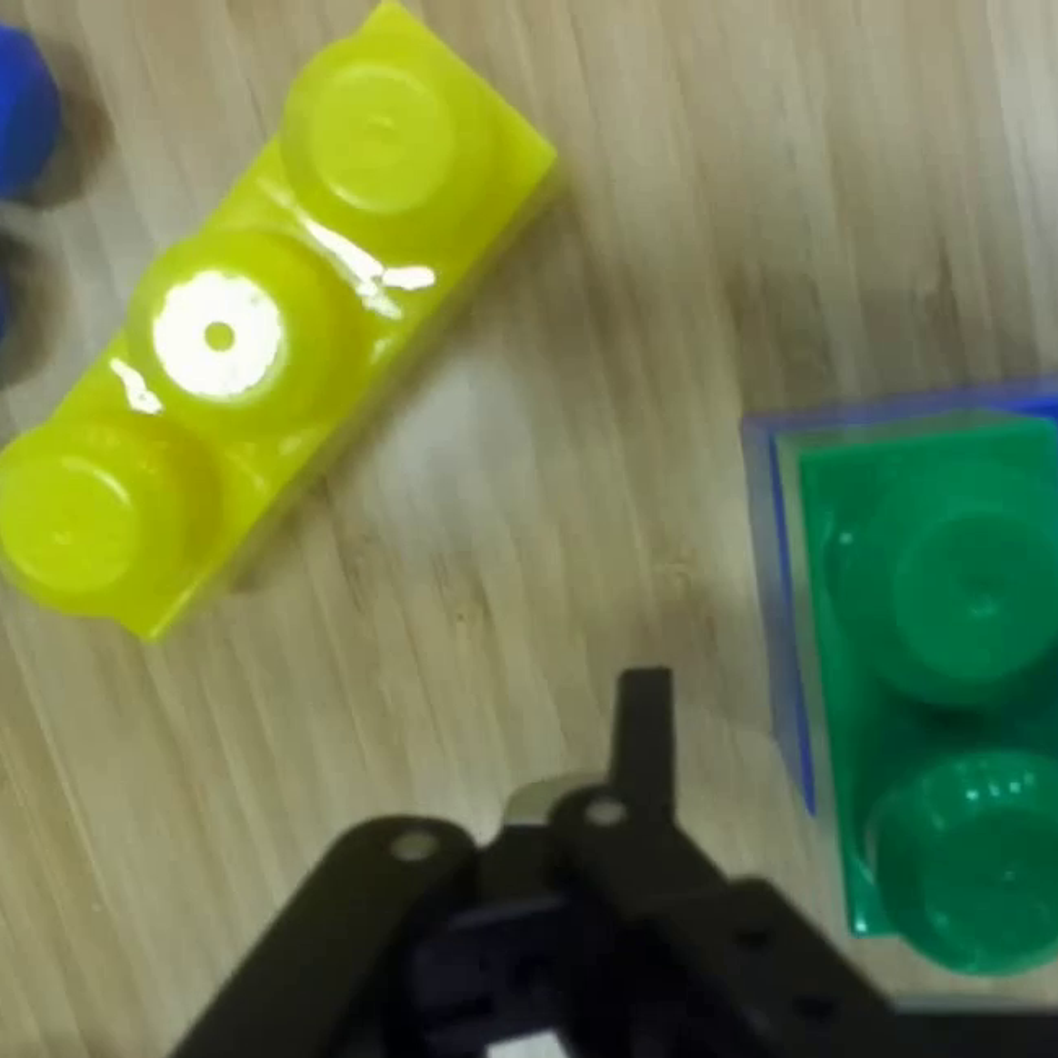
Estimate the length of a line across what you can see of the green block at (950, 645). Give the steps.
True span ≈ 6.3 cm
Edge pixels: (928, 420), (982, 971)
Apparent span = √((982 - 928)² + (971 - 420)²) = 554 px
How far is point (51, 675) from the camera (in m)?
0.216
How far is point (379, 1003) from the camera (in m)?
0.095
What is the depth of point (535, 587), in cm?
21.9
